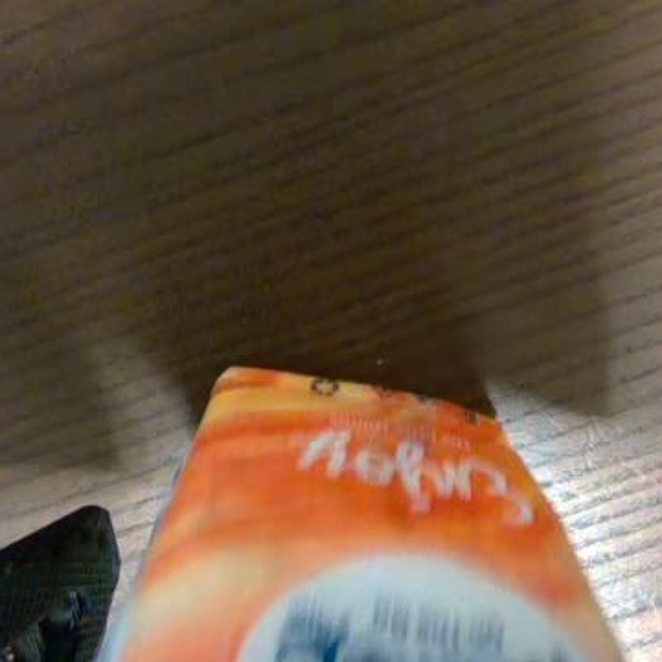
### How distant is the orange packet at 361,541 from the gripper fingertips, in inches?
The orange packet at 361,541 is 1.1in away.

